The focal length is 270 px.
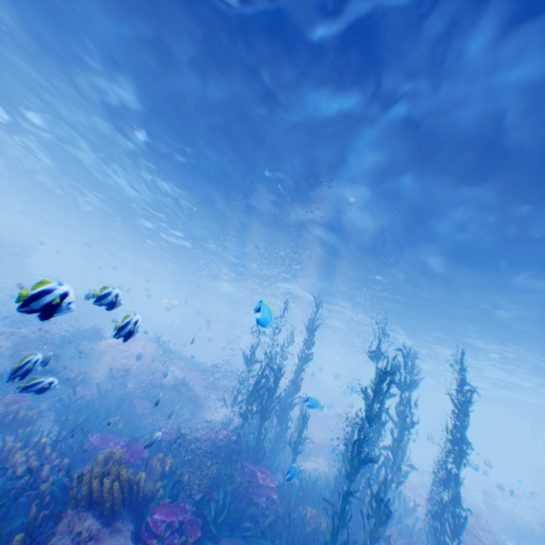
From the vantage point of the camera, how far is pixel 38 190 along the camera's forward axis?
27000mm

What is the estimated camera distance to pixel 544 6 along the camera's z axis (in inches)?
211

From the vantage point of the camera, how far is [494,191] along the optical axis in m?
9.41

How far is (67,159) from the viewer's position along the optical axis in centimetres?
1866

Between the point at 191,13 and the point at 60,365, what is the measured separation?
56.2ft

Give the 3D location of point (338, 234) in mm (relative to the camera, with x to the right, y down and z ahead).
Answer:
(3708, -2129, 15312)

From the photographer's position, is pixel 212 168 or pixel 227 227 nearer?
pixel 212 168

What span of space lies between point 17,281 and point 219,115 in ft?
117

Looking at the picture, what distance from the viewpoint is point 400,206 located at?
11641mm

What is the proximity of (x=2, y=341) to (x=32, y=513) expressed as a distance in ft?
43.1

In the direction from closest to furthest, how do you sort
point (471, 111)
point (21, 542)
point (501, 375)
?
1. point (21, 542)
2. point (471, 111)
3. point (501, 375)

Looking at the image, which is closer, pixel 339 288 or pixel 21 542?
pixel 21 542

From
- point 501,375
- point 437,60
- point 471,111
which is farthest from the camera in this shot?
point 501,375

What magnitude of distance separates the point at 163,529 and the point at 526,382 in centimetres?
3699

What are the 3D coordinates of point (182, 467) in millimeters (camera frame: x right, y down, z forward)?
(-2753, 5964, 8352)

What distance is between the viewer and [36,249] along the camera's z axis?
120ft

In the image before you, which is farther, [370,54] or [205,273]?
[205,273]

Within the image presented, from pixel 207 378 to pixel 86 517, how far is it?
65.7 ft

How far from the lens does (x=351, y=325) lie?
1260 inches

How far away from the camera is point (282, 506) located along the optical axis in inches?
336

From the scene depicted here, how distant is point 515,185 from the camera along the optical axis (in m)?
8.94

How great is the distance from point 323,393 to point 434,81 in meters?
41.0

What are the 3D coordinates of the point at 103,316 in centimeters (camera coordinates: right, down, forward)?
(-1897, 492, 3058)
